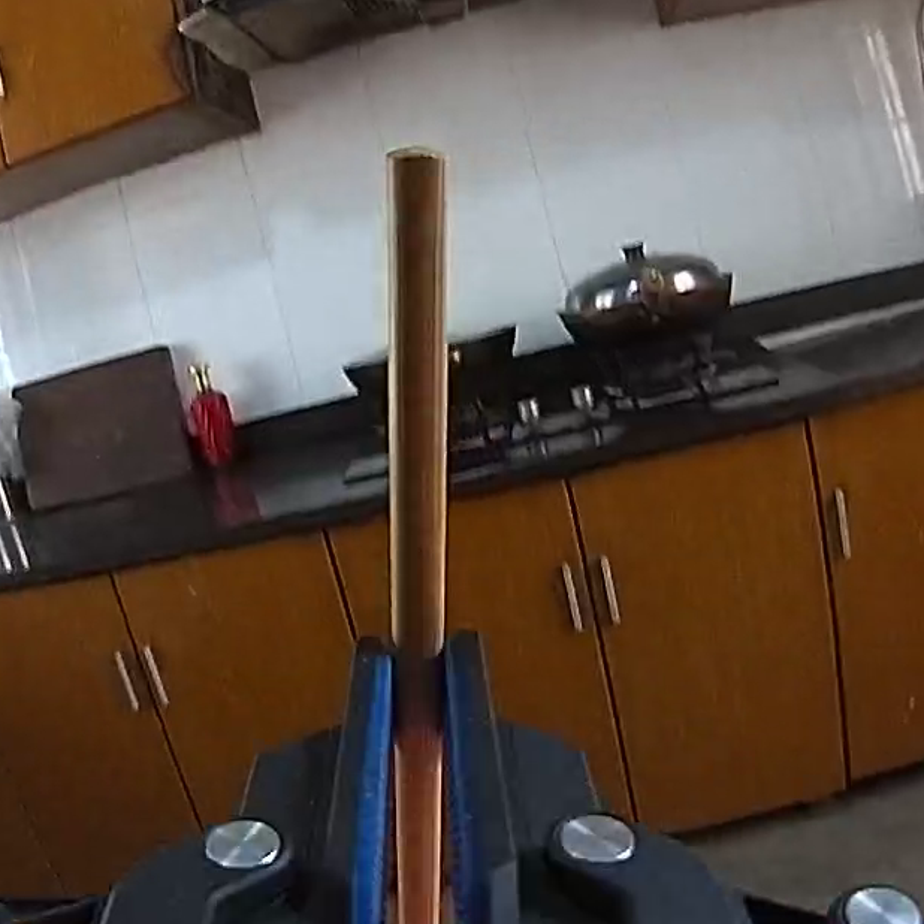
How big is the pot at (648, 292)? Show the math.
Real size ≈ 28.1 cm
Opposite edges: (568, 301), (729, 275)
Size in the image = √((729 - 568)² + (301 - 275)²) = 163 px
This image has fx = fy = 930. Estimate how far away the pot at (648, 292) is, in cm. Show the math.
Depth = focal length × real size / size in the image = 930 × 28.1 / 163 = 160.3 cm
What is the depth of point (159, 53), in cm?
151.9
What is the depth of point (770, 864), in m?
1.33
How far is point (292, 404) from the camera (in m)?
1.97
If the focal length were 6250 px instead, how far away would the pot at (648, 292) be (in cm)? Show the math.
Depth = focal length × real size / size in the image = 6250 × 28.1 / 163 = 1077.5 cm
